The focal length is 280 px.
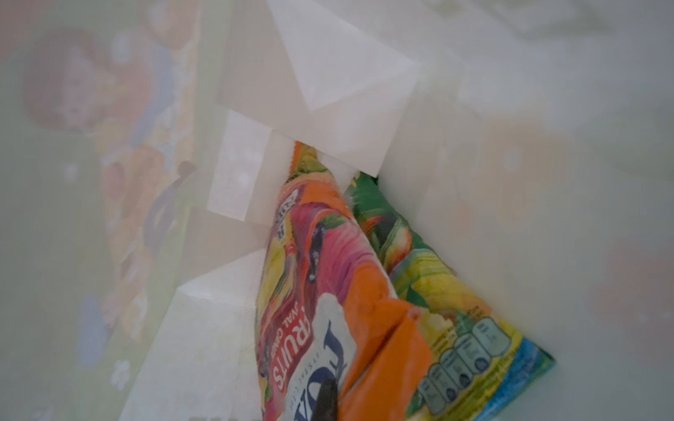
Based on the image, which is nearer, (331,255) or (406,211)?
(331,255)

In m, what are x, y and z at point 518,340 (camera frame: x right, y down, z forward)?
(0.073, 0.049, 0.107)

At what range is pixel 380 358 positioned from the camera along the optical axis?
7.4 centimetres

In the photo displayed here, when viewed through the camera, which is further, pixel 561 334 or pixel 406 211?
pixel 406 211

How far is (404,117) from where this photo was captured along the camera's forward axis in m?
0.178

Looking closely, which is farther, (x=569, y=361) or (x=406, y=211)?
(x=406, y=211)

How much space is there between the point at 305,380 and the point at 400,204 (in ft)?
0.379

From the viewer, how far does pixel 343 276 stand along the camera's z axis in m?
0.096

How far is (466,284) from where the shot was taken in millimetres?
142

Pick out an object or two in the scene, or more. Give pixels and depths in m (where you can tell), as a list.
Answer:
- orange-red packet [342, 295]: 0.092 m
- green-yellow packet [449, 308]

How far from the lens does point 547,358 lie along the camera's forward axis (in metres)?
0.109

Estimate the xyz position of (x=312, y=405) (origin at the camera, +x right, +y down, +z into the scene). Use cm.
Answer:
(-0.8, 6.1, 8.7)

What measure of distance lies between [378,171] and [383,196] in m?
0.020

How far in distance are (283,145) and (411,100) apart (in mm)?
88

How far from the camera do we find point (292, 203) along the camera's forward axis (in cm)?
14.8

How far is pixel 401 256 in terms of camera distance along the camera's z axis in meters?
0.146

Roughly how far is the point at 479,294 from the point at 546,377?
0.040m

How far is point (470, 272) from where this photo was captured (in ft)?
0.465
